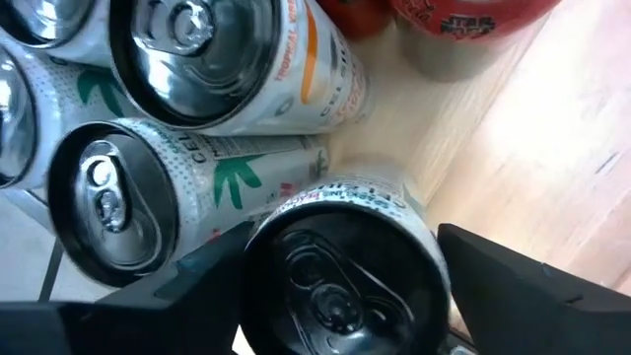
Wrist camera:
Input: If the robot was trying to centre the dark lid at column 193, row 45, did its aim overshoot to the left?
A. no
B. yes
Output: A
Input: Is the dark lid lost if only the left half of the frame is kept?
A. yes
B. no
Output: B
